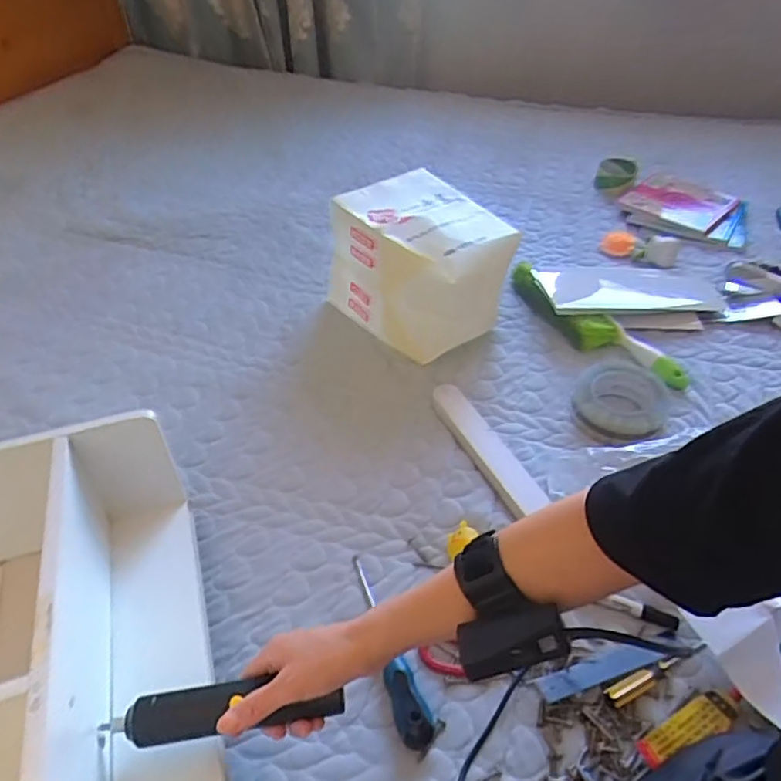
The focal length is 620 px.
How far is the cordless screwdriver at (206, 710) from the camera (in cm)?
46.3
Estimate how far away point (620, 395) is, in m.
0.808
